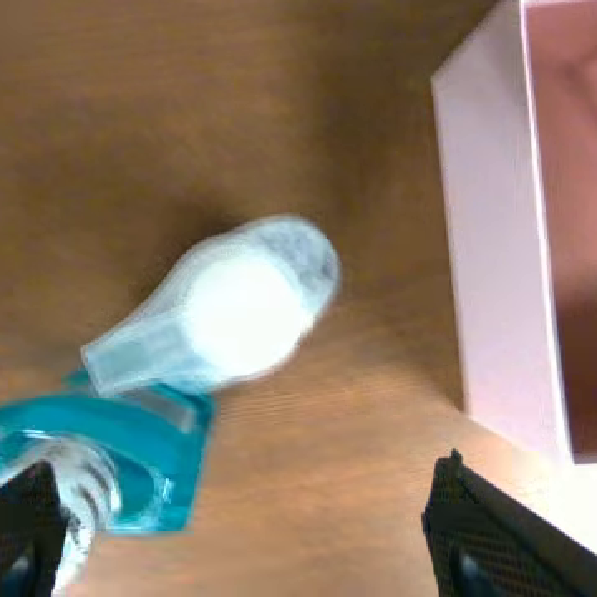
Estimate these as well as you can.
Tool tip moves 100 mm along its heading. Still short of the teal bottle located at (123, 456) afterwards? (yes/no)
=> No.
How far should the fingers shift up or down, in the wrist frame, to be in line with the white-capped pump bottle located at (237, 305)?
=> Up: 12 mm.
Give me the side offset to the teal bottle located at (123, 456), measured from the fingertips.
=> Left: 38 mm.
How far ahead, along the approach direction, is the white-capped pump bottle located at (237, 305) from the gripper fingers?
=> 48 mm.
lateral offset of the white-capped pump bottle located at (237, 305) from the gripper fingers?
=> Left: 2 mm.
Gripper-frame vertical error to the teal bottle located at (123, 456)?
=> Down: 45 mm.
